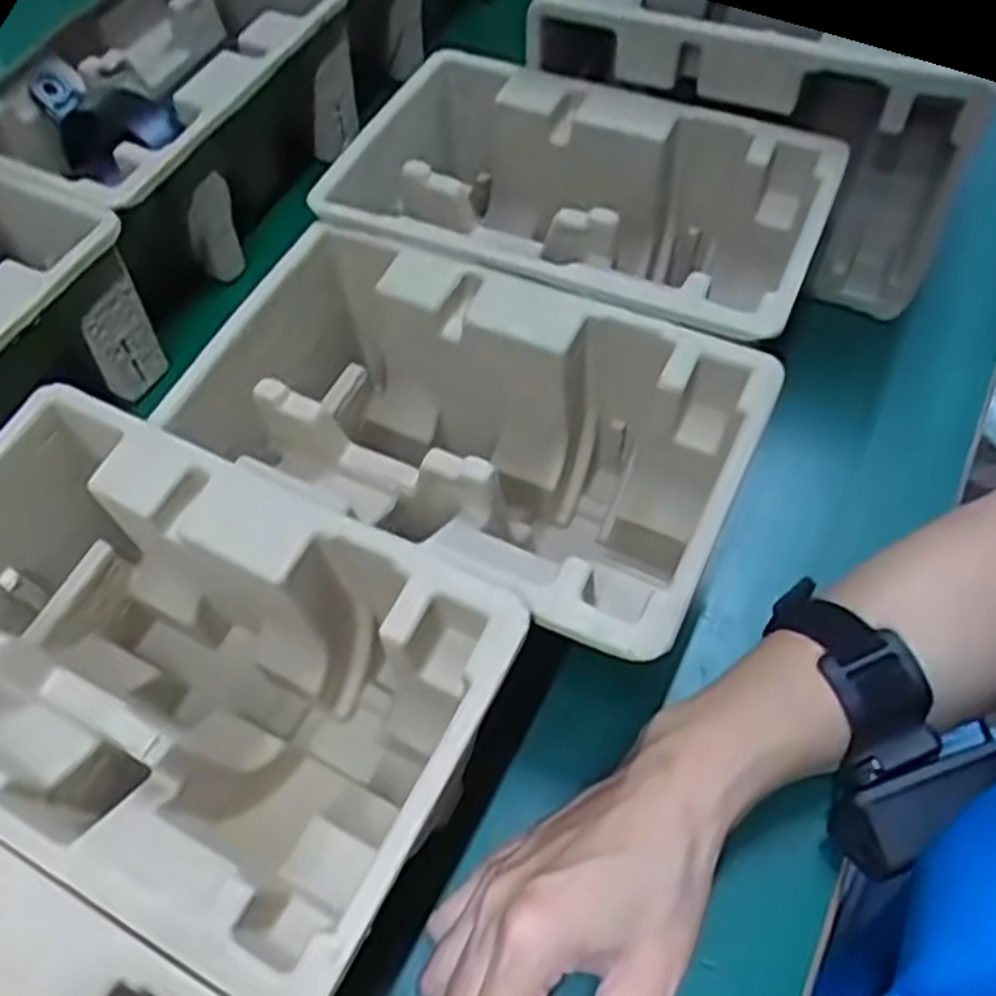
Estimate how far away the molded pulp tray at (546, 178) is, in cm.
44.2
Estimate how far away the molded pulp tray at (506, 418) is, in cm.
38.8
